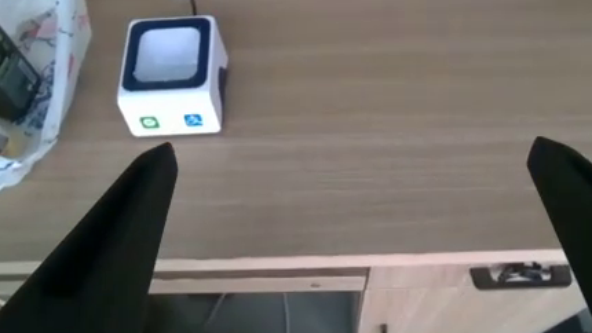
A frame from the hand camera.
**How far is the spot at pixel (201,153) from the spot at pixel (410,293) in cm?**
Around 31.3 cm

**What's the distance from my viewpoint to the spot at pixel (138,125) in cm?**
Around 47.5 cm

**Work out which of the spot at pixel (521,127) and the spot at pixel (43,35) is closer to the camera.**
The spot at pixel (521,127)

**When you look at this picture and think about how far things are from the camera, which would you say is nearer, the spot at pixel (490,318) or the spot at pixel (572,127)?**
The spot at pixel (572,127)

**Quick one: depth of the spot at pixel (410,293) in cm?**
Around 56.2 cm

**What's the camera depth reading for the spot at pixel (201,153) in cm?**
Around 47.4 cm

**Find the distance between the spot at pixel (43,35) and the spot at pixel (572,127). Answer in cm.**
Around 61.9 cm

